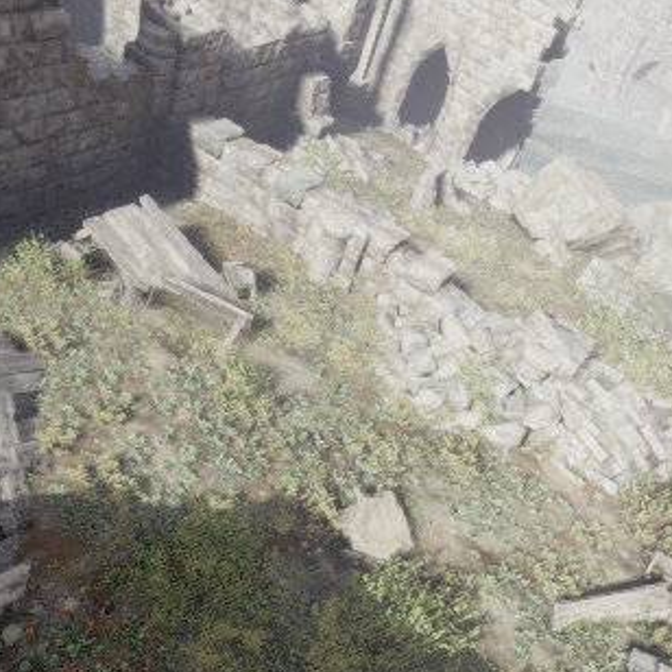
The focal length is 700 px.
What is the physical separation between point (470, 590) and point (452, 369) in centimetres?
439

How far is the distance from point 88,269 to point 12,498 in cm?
574

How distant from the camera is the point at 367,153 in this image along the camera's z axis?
21220 mm

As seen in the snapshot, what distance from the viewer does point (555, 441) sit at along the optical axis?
489 inches

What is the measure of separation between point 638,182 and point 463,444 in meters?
28.3

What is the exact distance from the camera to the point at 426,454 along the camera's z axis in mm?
11447

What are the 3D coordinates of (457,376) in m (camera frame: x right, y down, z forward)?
(2.12, 0.79, 12.83)

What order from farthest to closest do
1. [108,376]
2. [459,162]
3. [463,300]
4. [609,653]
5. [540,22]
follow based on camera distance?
[459,162] > [540,22] > [463,300] > [108,376] > [609,653]

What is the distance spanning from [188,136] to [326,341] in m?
6.13

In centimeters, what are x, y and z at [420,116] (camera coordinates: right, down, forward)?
(299, -806, 2754)

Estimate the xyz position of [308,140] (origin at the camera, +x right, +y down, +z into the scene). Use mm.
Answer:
(-869, -5337, 20090)

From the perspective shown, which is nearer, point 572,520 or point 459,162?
point 572,520

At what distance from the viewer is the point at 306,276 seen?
1495 cm

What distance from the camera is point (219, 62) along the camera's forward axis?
52.3 feet

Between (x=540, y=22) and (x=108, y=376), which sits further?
(x=540, y=22)

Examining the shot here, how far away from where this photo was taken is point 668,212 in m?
29.3

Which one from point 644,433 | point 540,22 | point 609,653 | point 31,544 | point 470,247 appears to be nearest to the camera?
point 31,544

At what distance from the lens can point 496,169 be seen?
22.9m

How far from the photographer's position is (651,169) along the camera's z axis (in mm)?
37590

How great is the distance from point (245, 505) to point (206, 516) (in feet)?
2.50

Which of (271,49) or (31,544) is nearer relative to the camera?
(31,544)

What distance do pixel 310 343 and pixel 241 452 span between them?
318 cm

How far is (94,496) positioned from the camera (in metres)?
8.92
